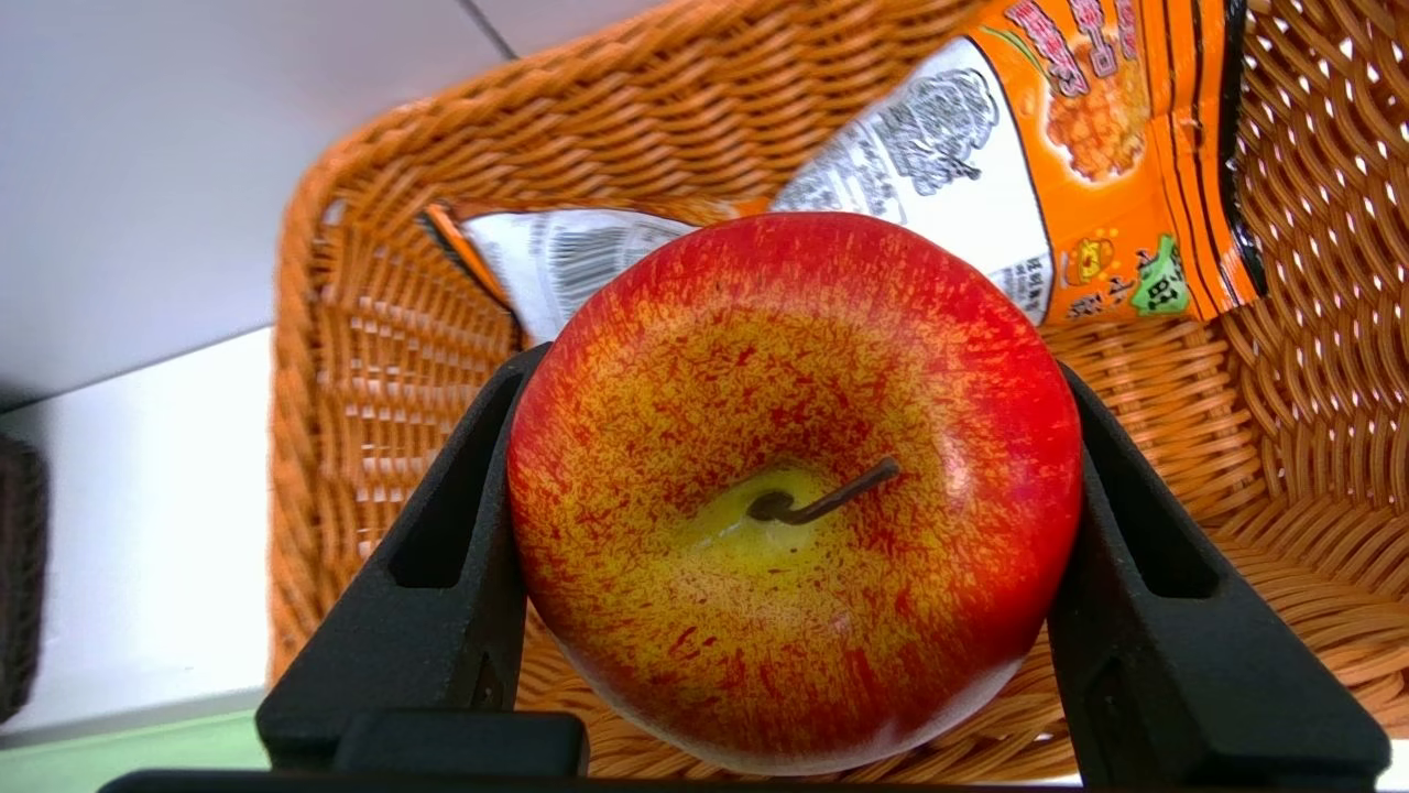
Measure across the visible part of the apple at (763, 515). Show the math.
True span: about 6.7 cm
Edge pixels: (564, 649), (1036, 333)
Span in pixels = sqrt((1036 - 564)^2 + (649 - 333)^2) = 568 px
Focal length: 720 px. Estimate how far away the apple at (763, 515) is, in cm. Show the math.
Depth = focal length * true span / span in pixels = 720 * 6.7 / 568 = 8.5 cm
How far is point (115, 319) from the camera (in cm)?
30.6
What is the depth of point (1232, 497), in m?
0.199
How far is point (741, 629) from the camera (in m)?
0.079
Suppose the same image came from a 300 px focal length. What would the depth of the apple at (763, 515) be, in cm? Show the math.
Depth = focal length * true span / span in pixels = 300 * 6.7 / 568 = 3.5 cm
